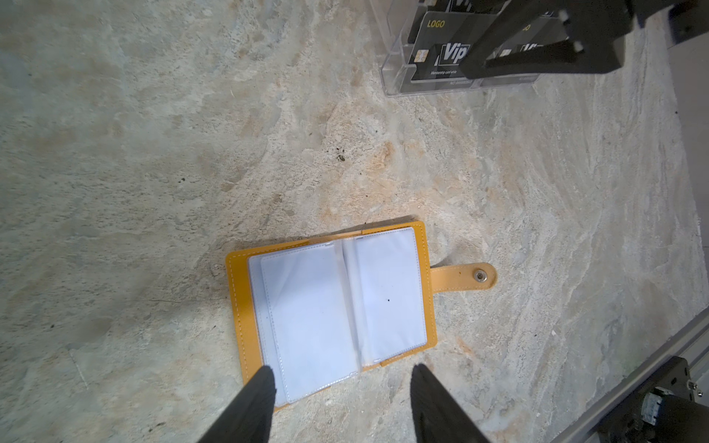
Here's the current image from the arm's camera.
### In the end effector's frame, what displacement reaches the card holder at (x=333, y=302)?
Left by 8 mm, down by 37 mm, forward by 78 mm

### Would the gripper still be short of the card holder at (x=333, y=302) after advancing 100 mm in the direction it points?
No

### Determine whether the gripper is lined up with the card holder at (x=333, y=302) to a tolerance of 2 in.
Yes

